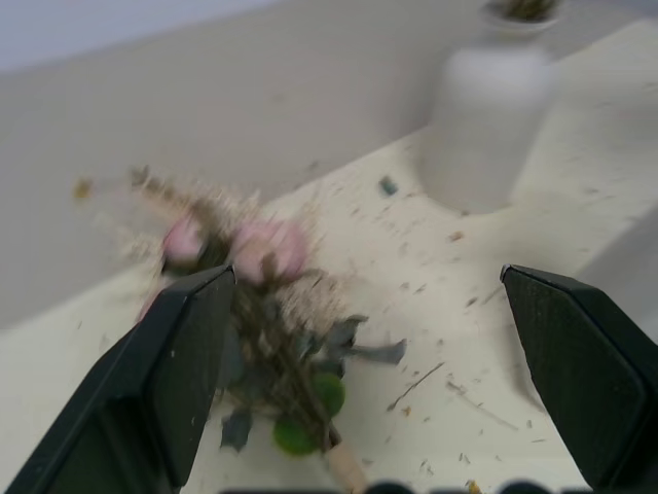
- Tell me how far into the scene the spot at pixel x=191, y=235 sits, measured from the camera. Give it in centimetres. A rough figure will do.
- Looks like 22cm.
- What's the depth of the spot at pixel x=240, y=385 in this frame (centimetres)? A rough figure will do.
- The camera is 22cm from the spot at pixel x=240, y=385.
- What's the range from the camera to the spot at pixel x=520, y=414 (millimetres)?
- The spot at pixel x=520, y=414 sits about 229mm away.
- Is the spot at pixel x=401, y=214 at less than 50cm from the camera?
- yes
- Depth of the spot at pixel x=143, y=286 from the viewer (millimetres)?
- Roughly 289mm.
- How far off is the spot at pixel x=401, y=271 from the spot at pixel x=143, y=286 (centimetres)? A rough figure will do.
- Roughly 19cm in a straight line.
